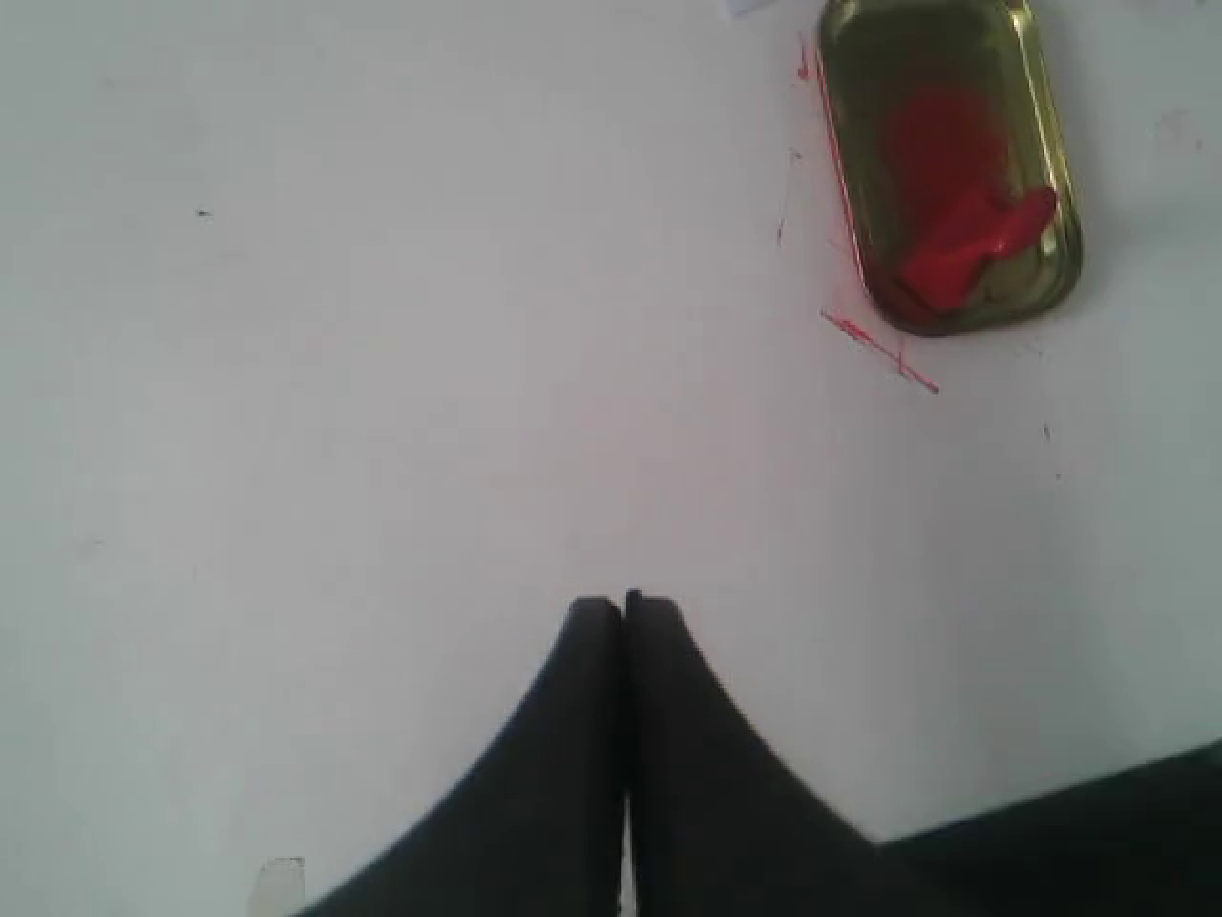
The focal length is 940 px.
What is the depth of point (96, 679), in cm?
28.7
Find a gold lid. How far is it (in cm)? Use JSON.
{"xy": [879, 98], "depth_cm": 33.8}
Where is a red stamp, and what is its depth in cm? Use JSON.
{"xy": [974, 237], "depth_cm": 30.9}
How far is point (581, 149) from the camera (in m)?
0.325
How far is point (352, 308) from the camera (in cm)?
30.9
